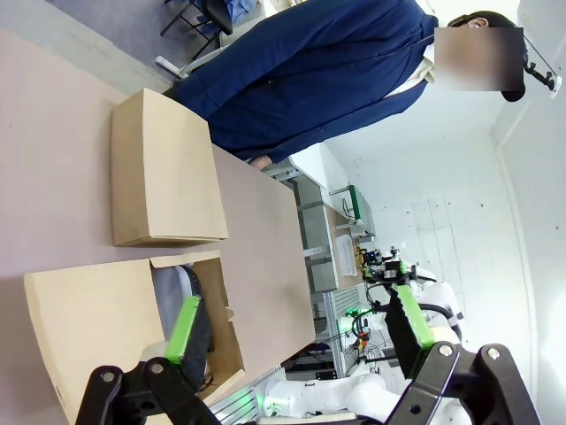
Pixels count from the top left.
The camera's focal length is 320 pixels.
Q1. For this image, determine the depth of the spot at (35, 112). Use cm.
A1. Somewhere near 34.5 centimetres.

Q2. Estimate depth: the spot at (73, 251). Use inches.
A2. About 15.1 inches.

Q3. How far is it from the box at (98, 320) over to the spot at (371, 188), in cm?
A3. The distance is about 354.0 centimetres.

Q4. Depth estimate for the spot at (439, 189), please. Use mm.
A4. Approximately 3298 millimetres.

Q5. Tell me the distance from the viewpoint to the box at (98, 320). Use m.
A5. Approximately 0.305 metres.

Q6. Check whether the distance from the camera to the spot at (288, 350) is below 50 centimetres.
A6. No.

